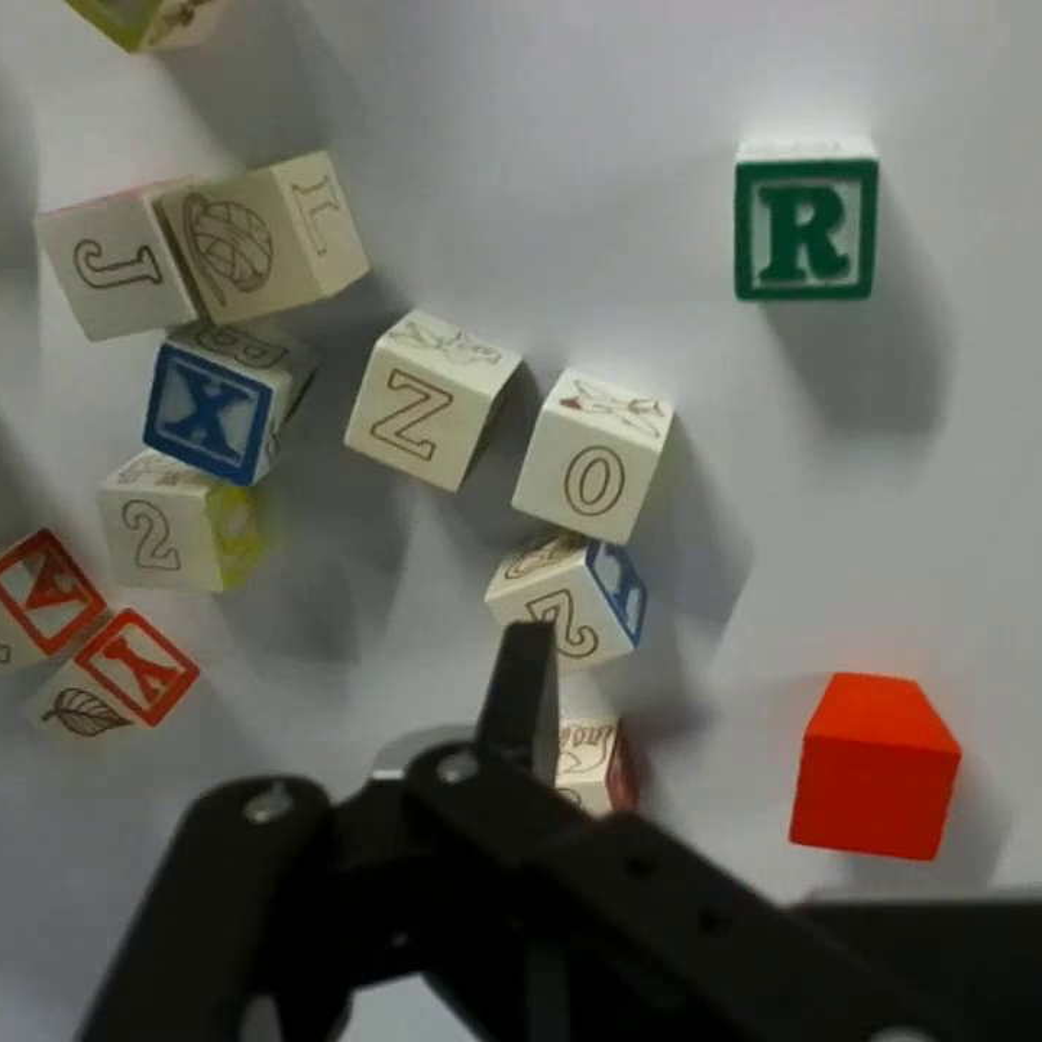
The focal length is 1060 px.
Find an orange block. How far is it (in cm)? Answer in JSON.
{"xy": [873, 774], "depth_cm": 27.9}
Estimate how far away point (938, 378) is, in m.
0.267
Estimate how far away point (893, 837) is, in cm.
28.6
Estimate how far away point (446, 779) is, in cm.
11.2
